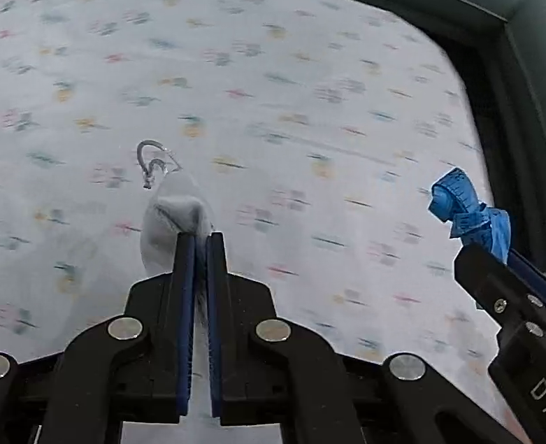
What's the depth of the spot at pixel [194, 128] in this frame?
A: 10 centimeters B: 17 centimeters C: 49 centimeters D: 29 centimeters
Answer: D: 29 centimeters
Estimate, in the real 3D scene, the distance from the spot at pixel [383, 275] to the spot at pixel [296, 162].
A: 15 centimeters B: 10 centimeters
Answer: B: 10 centimeters
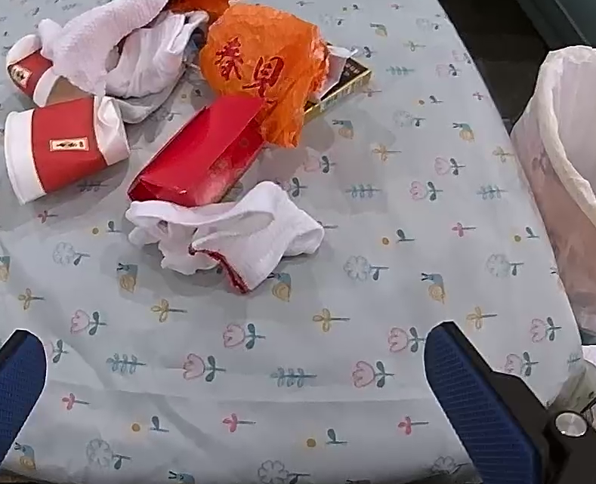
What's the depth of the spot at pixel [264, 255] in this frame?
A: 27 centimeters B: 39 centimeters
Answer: A: 27 centimeters
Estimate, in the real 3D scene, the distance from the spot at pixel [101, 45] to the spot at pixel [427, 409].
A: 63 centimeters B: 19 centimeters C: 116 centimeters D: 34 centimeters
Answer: D: 34 centimeters
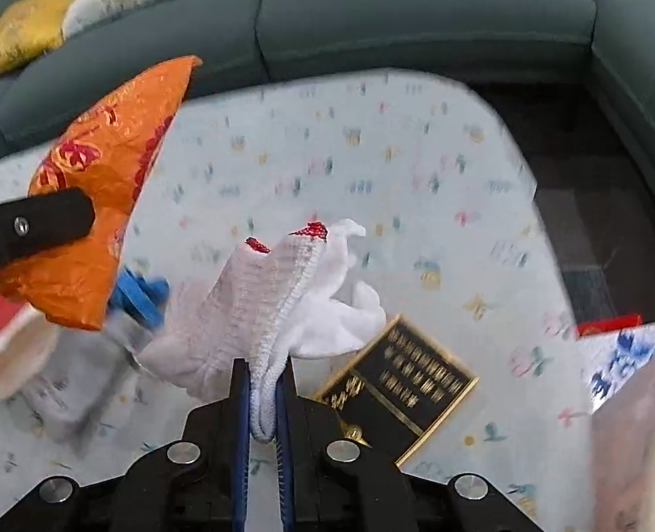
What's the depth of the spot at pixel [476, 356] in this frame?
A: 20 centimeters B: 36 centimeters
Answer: A: 20 centimeters
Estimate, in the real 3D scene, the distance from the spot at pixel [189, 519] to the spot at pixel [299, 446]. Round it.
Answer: 3 centimeters
